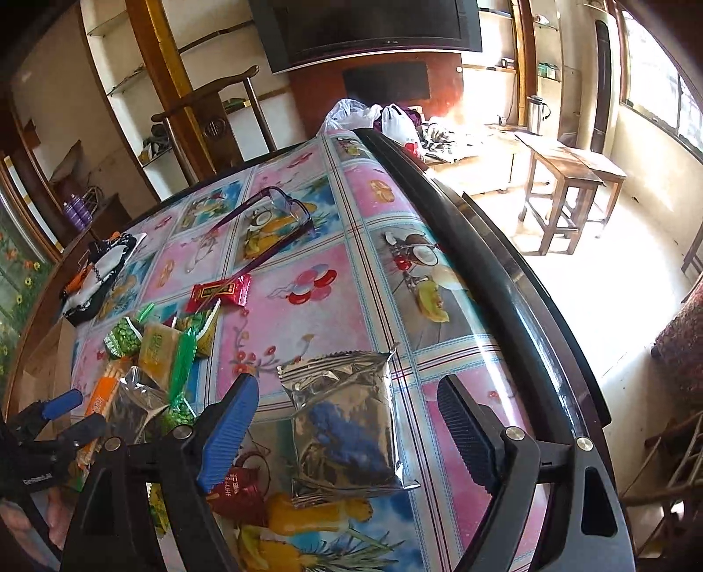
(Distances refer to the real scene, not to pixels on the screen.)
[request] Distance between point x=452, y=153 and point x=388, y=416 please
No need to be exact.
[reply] 143 cm
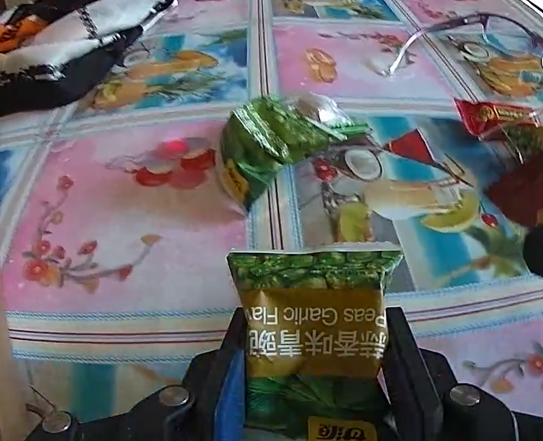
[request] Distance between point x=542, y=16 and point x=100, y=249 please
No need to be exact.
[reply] 50 cm
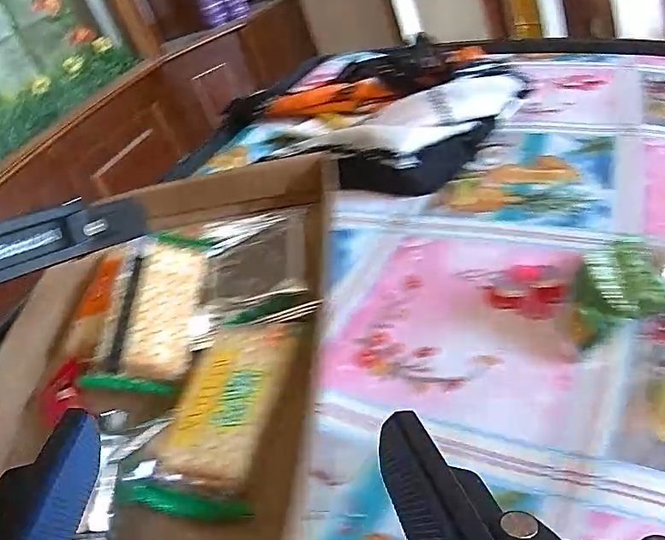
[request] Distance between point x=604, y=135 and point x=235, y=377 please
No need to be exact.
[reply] 32 cm
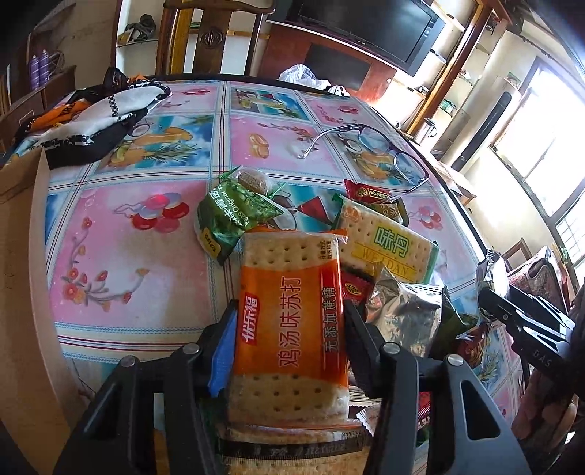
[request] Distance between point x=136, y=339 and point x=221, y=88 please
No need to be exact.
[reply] 41 cm
